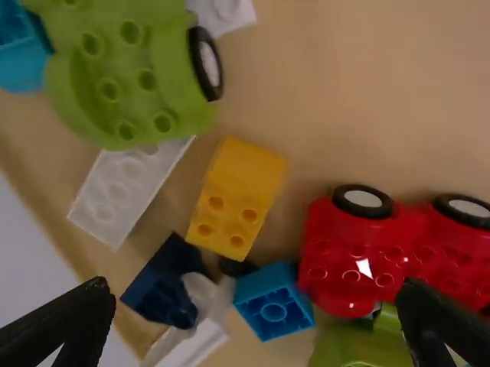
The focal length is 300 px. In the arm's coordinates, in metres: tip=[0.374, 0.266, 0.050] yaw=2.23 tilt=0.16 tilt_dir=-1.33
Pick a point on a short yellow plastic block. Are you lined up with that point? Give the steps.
Short yellow plastic block: pixel (239, 192)
Going straight down, the gripper lands at: (268, 220)
Error right in the image ≈ -0.013 m
Error up in the image ≈ 0.014 m
Image right, in the arm's axes = (cos(yaw), sin(yaw)) = (cos(2.23), sin(2.23)) = (-0.612, 0.790)
Image up, in the arm's axes = (-sin(yaw), cos(yaw)) = (-0.790, -0.612)
Move = error right * image right + error up * image up = -0.013 * (-0.612, 0.790) + 0.014 * (-0.790, -0.612) = (-0.003, -0.019) m
Target = tip + move = (0.374, 0.266) + (-0.003, -0.019) = (0.371, 0.247) m
Length of the move = sqrt((-0.003)^2 + (-0.019)^2) = 0.019 m
Lined up (within 0.02 m)? 0.019 < 0.02, so yes
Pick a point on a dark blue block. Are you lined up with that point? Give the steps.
Dark blue block: pixel (164, 284)
Going straight down, the gripper lands at: (268, 220)
Error right in the image ≈ -0.049 m
Error up in the image ≈ -0.033 m
Image right, in the arm's axes = (cos(yaw), sin(yaw)) = (cos(2.23), sin(2.23)) = (-0.612, 0.790)
Image up, in the arm's axes = (-sin(yaw), cos(yaw)) = (-0.790, -0.612)
Move = error right * image right + error up * image up = -0.049 * (-0.612, 0.790) + (-0.033) * (-0.790, -0.612) = (0.056, -0.019) m
Target = tip + move = (0.374, 0.266) + (0.056, -0.019) = (0.430, 0.247) m
Length of the move = sqrt(0.056^2 + (-0.019)^2) = 0.059 m
Lined up (within 0.02 m)? 0.059 >= 0.02, so no
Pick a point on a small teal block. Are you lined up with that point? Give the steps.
Small teal block: pixel (273, 302)
Going straight down, the gripper lands at: (268, 220)
Error right in the image ≈ 0.004 m
Error up in the image ≈ -0.042 m
Image right, in the arm's axes = (cos(yaw), sin(yaw)) = (cos(2.23), sin(2.23)) = (-0.612, 0.790)
Image up, in the arm's axes = (-sin(yaw), cos(yaw)) = (-0.790, -0.612)
Move = error right * image right + error up * image up = 0.004 * (-0.612, 0.790) + (-0.042) * (-0.790, -0.612) = (0.031, 0.029) m
Target = tip + move = (0.374, 0.266) + (0.031, 0.029) = (0.405, 0.295) m
Length of the move = sqrt(0.031^2 + 0.029^2) = 0.042 m
Lined up (within 0.02 m)? 0.042 >= 0.02, so no
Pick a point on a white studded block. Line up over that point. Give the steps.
White studded block: pixel (126, 187)
Going straight down, the gripper lands at: (268, 220)
Error right in the image ≈ -0.072 m
Error up in the image ≈ 0.012 m
Image right, in the arm's axes = (cos(yaw), sin(yaw)) = (cos(2.23), sin(2.23)) = (-0.612, 0.790)
Image up, in the arm's axes = (-sin(yaw), cos(yaw)) = (-0.790, -0.612)
Move = error right * image right + error up * image up = -0.072 * (-0.612, 0.790) + 0.012 * (-0.790, -0.612) = (0.035, -0.064) m
Target = tip + move = (0.374, 0.266) + (0.035, -0.064) = (0.409, 0.202) m
Length of the move = sqrt(0.035^2 + (-0.064)^2) = 0.073 m
Lined up to begin with (within 0.02 m)? 0.073 >= 0.02, so no
